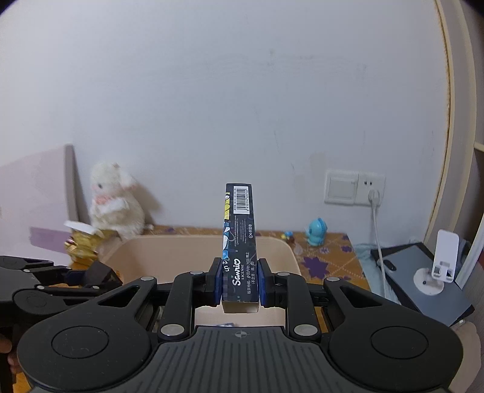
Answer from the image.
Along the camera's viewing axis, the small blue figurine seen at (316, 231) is 538 mm out.
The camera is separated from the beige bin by 399 mm.
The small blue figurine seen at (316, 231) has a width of 47 mm.
